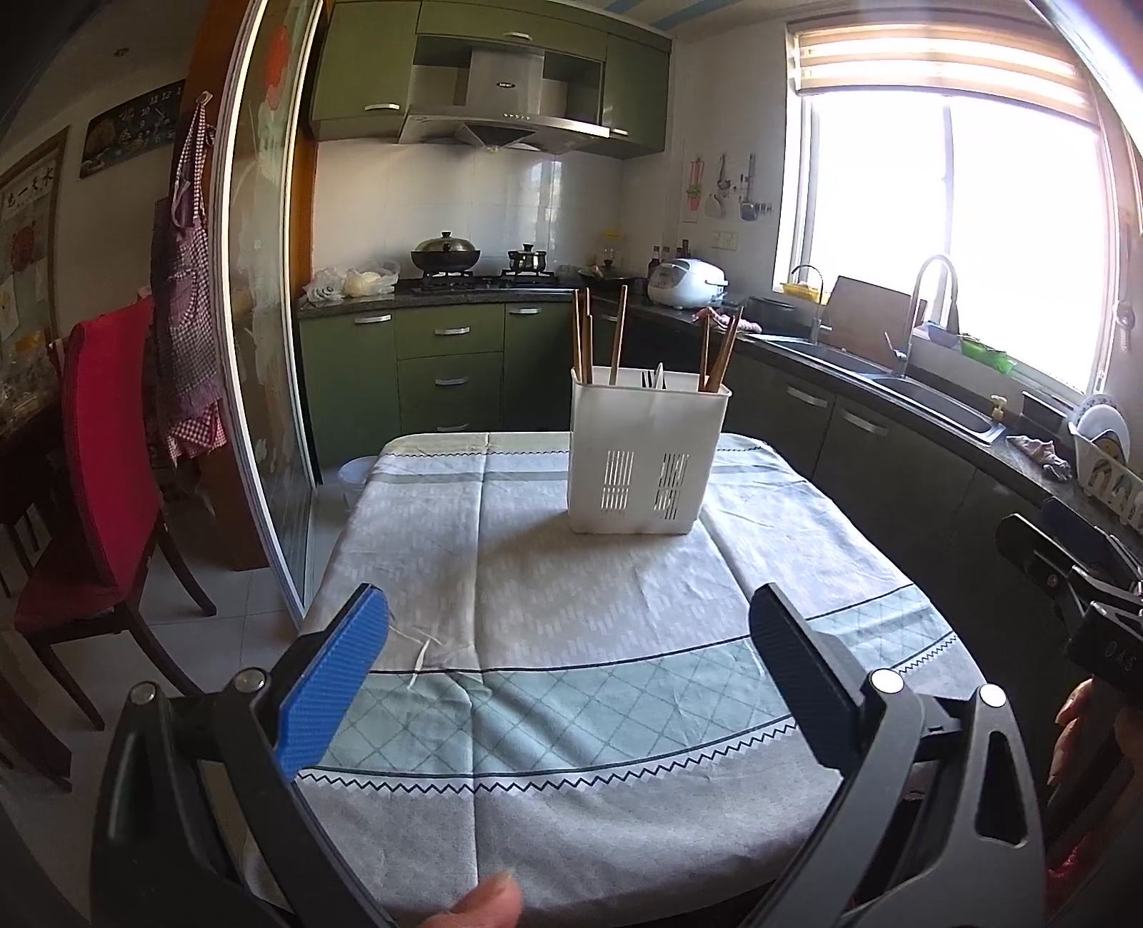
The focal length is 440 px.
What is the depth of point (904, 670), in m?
0.28
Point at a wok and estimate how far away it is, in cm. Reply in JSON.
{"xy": [445, 250], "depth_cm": 166.5}
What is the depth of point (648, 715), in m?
0.26
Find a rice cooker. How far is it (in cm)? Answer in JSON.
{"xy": [686, 283], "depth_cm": 160.4}
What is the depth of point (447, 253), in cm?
168.7
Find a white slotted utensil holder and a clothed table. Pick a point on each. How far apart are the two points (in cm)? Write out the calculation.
White slotted utensil holder: at (647, 457), depth: about 40.6 cm
Clothed table: at (572, 643), depth: about 32.0 cm
Gap across the image: about 16.1 cm
Depth gap = 40.6 - 32.0 = 8.6 cm
Straight-line distance = sqrt(gap across the image^2 + depth gap^2) = sqrt(16.1^2 + 8.6^2) = 18.3 cm
